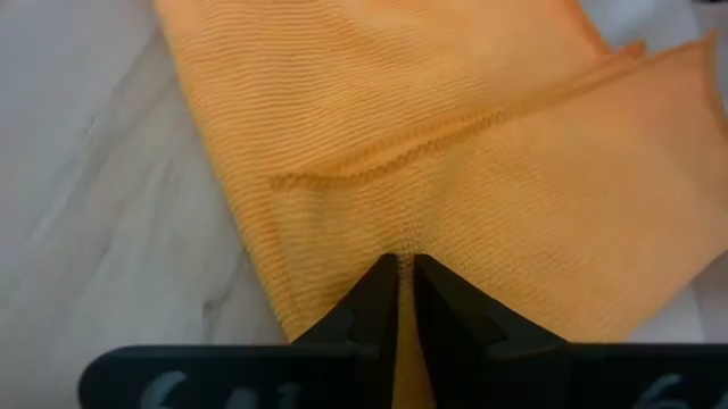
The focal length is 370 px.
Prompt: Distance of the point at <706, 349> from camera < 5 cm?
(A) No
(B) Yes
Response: (B)

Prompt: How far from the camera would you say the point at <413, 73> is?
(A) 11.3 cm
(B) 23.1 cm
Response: (A)

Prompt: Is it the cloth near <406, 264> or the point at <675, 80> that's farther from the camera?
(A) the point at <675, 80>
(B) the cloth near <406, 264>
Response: (A)

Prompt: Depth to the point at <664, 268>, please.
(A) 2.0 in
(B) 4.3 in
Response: (B)

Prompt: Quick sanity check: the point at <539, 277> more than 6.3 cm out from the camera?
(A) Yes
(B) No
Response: (A)

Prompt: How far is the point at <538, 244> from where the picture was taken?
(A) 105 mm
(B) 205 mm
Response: (A)

